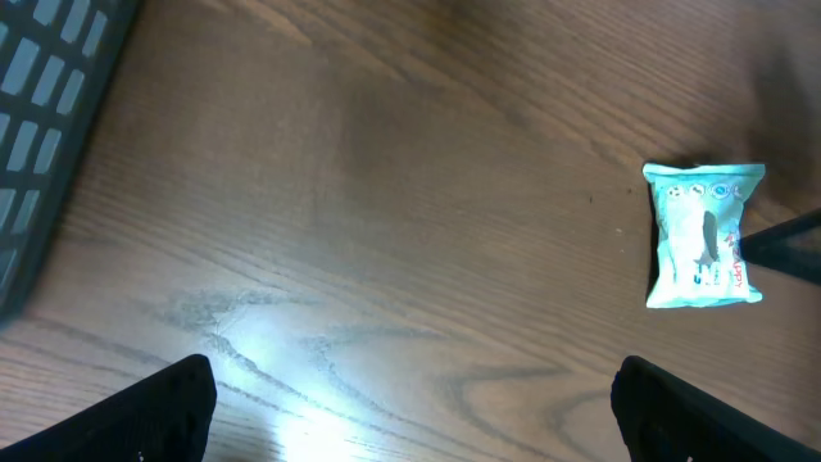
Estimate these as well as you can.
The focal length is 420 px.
From the wrist camera view, how far is the teal packet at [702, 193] from the fingertips?
14.5in
